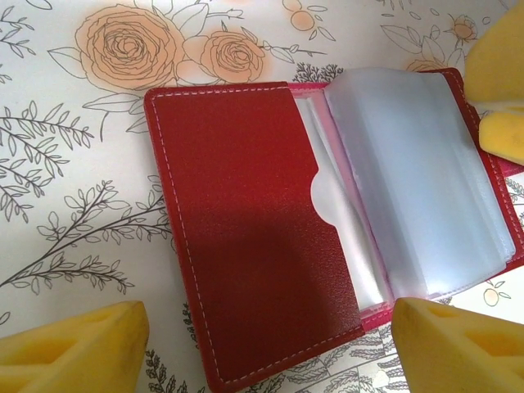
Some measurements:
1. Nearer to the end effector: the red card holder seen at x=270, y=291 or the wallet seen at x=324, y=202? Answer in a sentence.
The fingertips lie closer to one of the wallet seen at x=324, y=202 and the red card holder seen at x=270, y=291: the red card holder.
